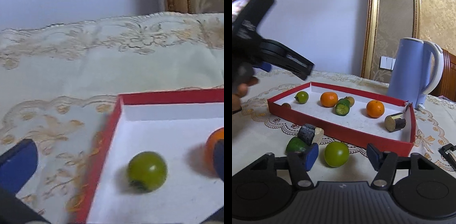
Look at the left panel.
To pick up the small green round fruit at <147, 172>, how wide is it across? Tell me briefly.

Maybe 3.5 cm.

